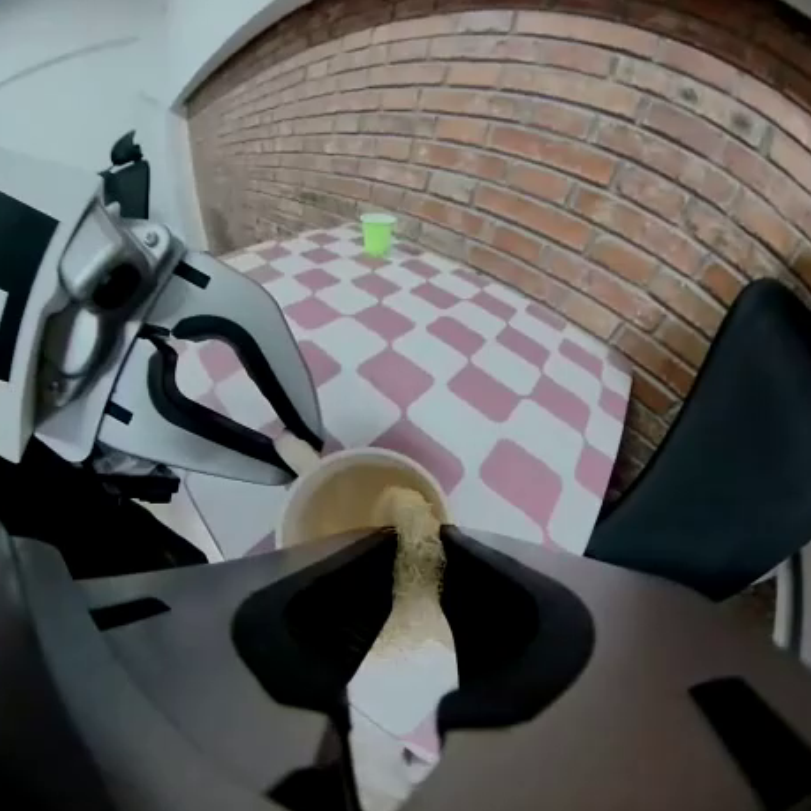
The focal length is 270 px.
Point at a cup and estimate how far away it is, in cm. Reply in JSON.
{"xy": [348, 492], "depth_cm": 13.3}
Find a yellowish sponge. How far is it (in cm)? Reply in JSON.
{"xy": [417, 585], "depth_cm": 9.9}
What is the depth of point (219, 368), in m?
0.290
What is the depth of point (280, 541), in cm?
10.5
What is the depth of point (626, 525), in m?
0.343
